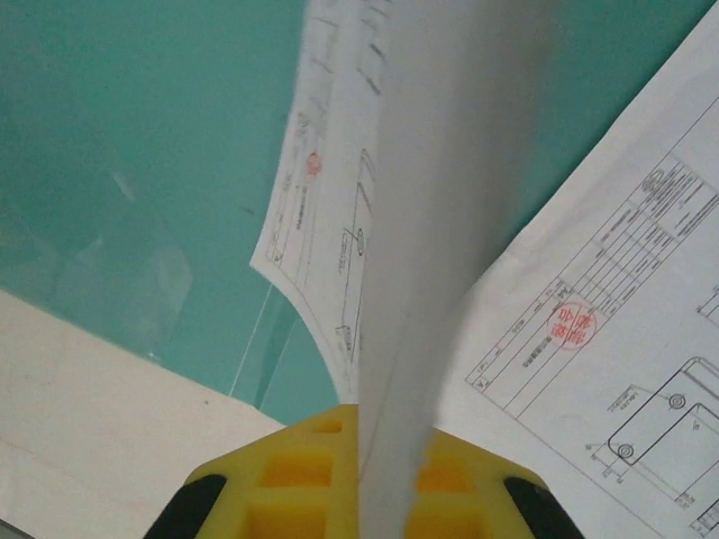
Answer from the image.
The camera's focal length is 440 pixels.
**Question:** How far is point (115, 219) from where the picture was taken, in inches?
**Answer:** Approx. 10.1 inches.

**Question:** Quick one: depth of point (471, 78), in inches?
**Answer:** Approx. 7.9 inches.

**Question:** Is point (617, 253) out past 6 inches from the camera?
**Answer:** Yes.

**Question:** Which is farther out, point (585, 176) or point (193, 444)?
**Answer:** Point (193, 444).

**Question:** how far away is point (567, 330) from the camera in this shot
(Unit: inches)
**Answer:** Approx. 8.8 inches.

